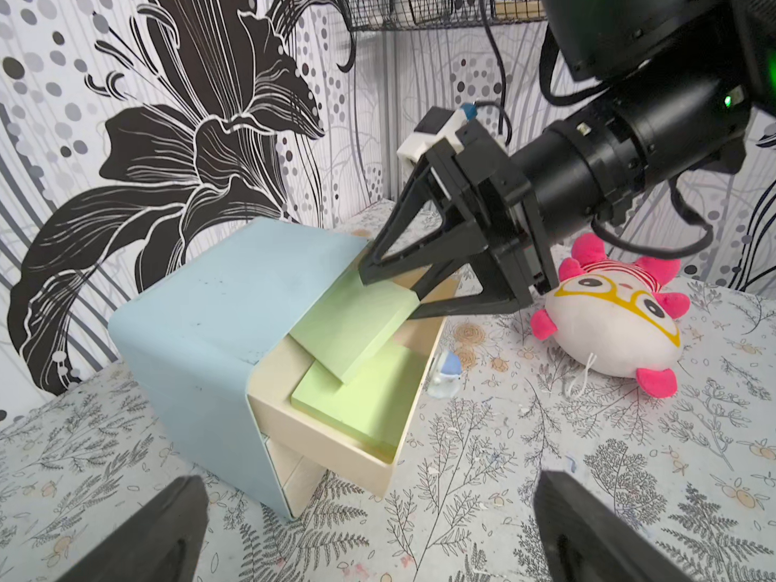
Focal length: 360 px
Q: find the forward offset of the drawer near (212, 317) from the fingertips along the gripper's pointing direction
[inches] Round it.
A: 6 inches
Q: Can you see if the drawer near (212, 317) is left of the fingertips?
A: yes
